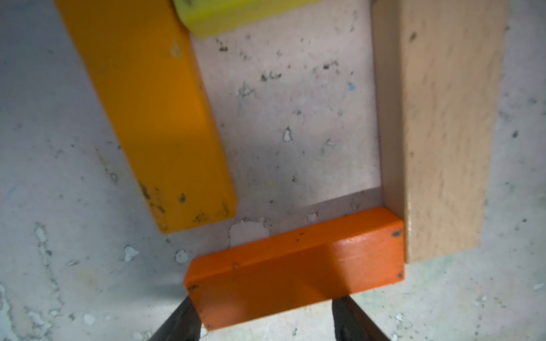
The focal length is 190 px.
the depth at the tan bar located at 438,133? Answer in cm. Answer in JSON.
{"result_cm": 6.7}
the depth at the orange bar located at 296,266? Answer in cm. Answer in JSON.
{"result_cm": 7.5}
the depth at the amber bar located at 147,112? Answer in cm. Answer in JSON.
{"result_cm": 5.8}
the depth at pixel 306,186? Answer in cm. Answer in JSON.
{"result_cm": 8.0}
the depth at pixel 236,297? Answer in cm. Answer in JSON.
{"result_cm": 7.6}
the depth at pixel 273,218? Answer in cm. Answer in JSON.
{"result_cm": 8.2}
